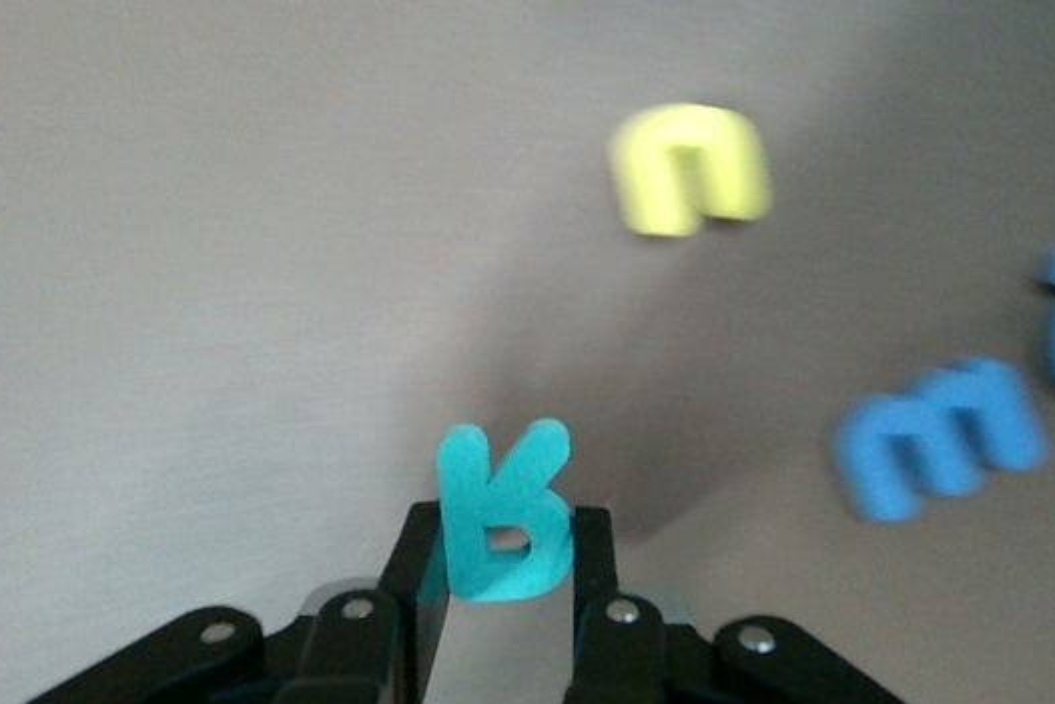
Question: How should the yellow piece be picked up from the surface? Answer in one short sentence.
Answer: Open the jaws around its outer sides, close them gently and lift it straight off the surface.

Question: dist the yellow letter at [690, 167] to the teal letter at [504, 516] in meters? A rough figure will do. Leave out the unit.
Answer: 0.08

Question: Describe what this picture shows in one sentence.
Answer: A black gripper holds a teal letter-shaped piece above a plain grey surface, with a yellow piece and some blue pieces lying farther off.

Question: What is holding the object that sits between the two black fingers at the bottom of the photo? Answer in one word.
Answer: Gripper

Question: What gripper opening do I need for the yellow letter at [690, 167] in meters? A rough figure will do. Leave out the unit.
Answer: 0.03

